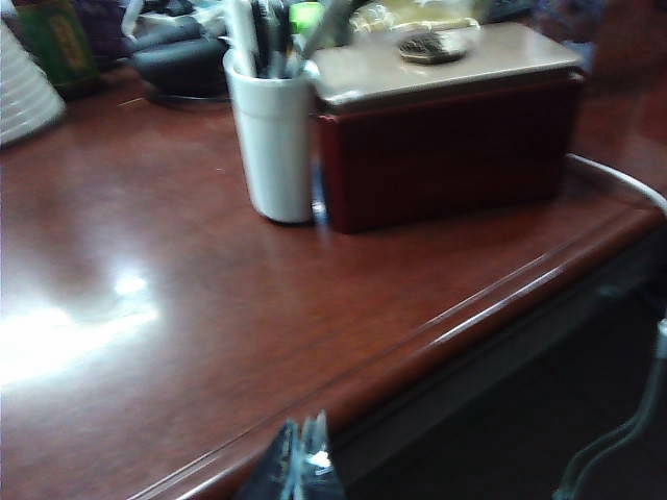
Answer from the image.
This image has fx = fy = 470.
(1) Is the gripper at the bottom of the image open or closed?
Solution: The gripper appears to be closed.
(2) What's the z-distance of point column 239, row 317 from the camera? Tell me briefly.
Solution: Point column 239, row 317 sits about 10.3in away.
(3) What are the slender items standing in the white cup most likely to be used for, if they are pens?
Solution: Pens are normally used for writing or drawing.
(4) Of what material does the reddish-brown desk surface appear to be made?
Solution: Polished or varnished wood
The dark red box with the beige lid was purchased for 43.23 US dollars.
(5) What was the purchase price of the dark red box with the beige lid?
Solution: The dark red box with the beige lid was purchased for 43.23 US dollars.
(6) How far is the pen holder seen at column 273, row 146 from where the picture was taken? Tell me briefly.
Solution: It's about 11.2in away.
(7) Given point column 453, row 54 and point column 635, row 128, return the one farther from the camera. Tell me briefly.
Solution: Probably point column 635, row 128.
